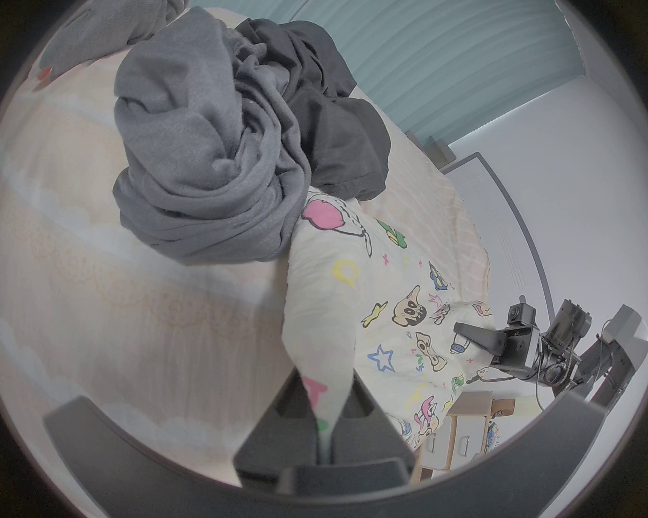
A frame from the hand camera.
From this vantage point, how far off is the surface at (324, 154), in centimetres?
10.2 centimetres

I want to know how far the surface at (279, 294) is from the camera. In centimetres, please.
10.4 centimetres

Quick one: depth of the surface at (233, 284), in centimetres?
8.8 centimetres

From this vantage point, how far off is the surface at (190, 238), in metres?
0.062 metres

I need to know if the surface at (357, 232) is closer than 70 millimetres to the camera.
nope

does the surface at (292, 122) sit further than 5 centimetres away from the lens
yep

